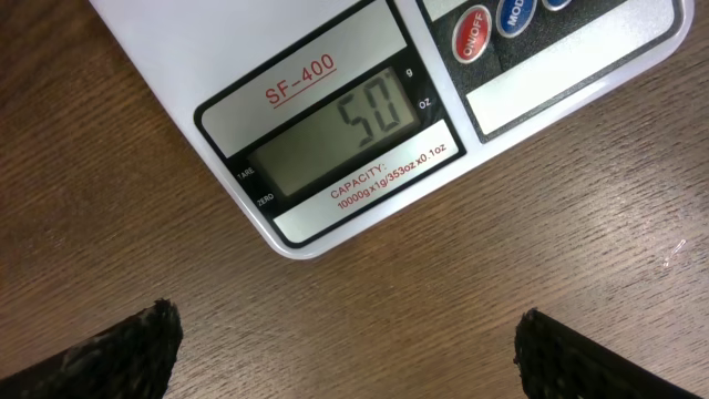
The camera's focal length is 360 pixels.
how much to nudge the hand left or right for the display at <370, 115>
(Unit: cm) Answer in a sentence. The lateral move that lines the hand up with the display at <370, 115> is 0.5cm right.
Give the lateral move that would center the gripper on the scale at <340, 101>. (Unit: cm) Answer in a sentence. In the left-right direction, the scale at <340, 101> is displaced from the claw by 0.4cm left.
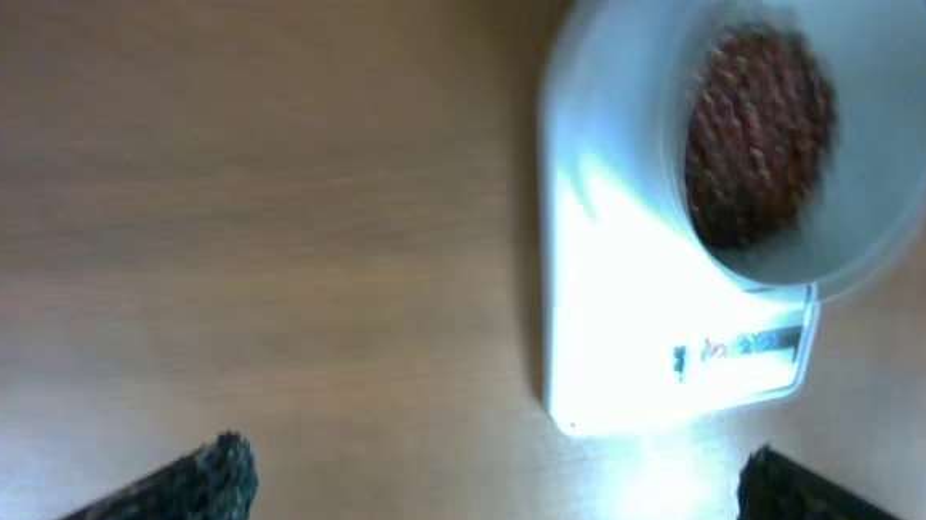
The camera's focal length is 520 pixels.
how much to nudge the hand left or right for the scale at <675, 346>
(Unit: cm) Answer in a sentence. The lateral move that lines the hand up with the scale at <675, 346> is 8.5cm right.
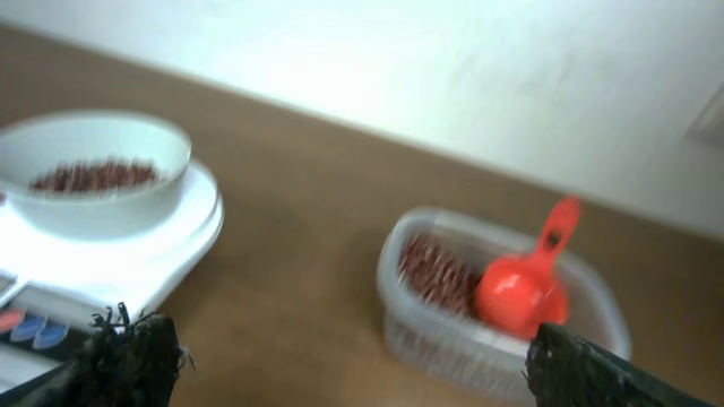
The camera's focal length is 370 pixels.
how much to nudge the hand left or right for the orange scoop at <522, 297>
(Unit: cm) Answer in a sentence. The lateral move that lines the hand up with the orange scoop at <522, 297> is 12.0cm right.
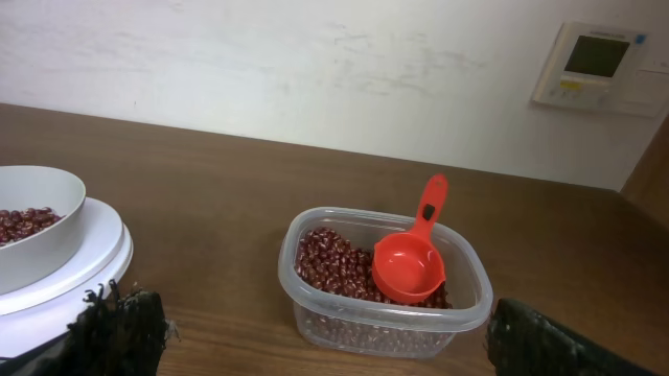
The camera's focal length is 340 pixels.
how much to nudge the hand left or right for the white bowl at <38, 187>
(Unit: cm) Answer in a sentence. The lateral move that lines the hand up with the white bowl at <38, 187> is 25.6cm left.
